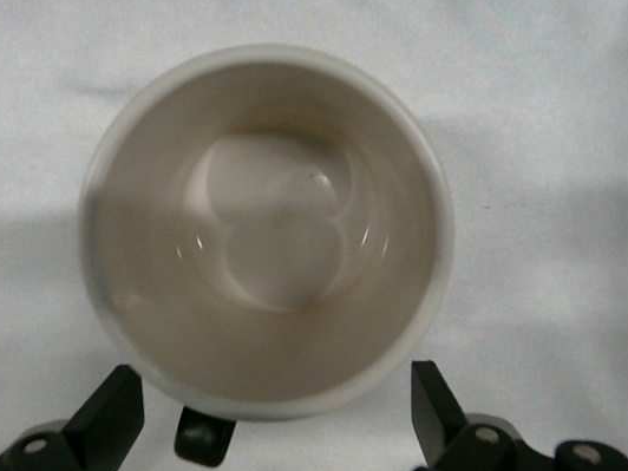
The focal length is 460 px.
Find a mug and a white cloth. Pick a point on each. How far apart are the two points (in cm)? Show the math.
Mug: pixel (267, 209), depth ≈ 19.6 cm
White cloth: pixel (527, 36), depth ≈ 19.4 cm
Offset in the image plane ≈ 13.4 cm
Depth offset = 19.6 - 19.4 = 0.2 cm
Straight-line distance = sqrt(offset in the image plane^2 + depth offset^2) = sqrt(13.4^2 + 0.2^2) = 13.4 cm
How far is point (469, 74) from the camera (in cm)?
19.5
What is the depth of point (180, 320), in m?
0.15
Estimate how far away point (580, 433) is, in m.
0.19
